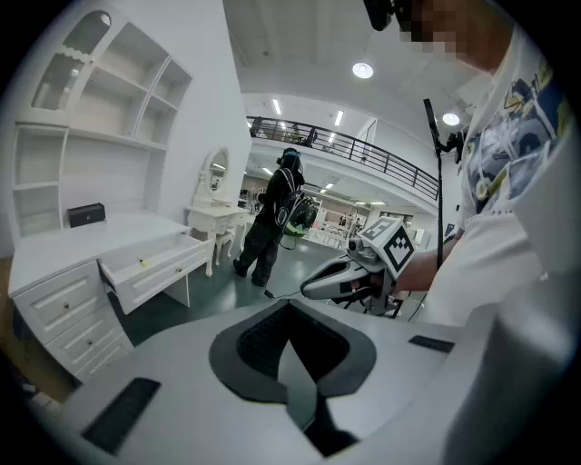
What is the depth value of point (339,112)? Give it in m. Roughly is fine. 3.9
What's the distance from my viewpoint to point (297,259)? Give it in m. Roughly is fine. 3.3
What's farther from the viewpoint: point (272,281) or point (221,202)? point (272,281)
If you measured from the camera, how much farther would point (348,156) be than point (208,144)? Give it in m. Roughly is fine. 2.7
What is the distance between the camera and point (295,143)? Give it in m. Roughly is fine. 4.0
